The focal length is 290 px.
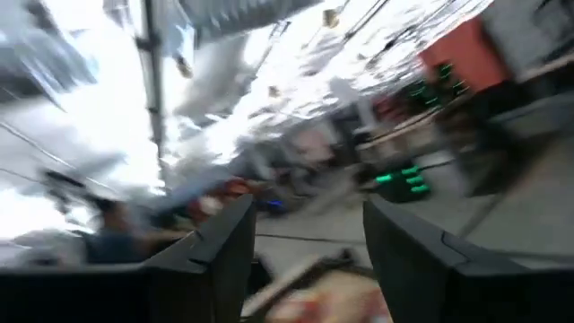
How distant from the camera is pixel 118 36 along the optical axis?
2220mm

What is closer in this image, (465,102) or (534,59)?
(534,59)

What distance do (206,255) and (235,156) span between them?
186.16 inches

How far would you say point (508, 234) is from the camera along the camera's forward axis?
192.1 centimetres

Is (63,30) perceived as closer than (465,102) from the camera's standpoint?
Yes

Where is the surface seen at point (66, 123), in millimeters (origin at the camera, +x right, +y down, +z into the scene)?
(-2206, -377, 2900)

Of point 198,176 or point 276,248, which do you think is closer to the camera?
point 276,248

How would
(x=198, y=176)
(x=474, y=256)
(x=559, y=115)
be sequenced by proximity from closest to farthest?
1. (x=474, y=256)
2. (x=559, y=115)
3. (x=198, y=176)

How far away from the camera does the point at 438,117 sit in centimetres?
292.4

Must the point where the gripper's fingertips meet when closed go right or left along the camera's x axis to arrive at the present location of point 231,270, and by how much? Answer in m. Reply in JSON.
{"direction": "left", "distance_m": 0.025}

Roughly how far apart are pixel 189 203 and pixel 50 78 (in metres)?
2.486

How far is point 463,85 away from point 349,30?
58.75 inches

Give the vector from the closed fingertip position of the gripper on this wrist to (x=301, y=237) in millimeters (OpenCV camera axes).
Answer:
(177, 886, 3333)

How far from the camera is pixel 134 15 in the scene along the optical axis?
2117mm

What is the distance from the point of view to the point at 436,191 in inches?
120.48

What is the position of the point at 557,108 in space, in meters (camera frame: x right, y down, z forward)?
(2.600, -0.504, 2.761)

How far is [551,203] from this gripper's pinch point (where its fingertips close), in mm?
2624

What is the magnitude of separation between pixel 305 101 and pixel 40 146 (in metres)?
3.300

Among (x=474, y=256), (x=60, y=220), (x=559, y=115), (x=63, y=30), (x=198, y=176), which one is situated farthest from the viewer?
(x=198, y=176)

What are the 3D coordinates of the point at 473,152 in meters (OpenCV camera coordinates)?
(1.892, -0.079, 2.904)

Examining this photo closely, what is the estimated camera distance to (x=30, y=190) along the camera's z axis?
3382mm

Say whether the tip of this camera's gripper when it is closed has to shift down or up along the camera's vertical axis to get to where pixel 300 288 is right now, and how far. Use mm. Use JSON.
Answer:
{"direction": "down", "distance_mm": 336}

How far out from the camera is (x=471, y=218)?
7.445 feet

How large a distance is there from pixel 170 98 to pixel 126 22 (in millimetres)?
1111

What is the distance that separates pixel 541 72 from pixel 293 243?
2.854 metres

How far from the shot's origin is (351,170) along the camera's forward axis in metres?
4.534

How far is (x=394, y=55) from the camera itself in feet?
12.750
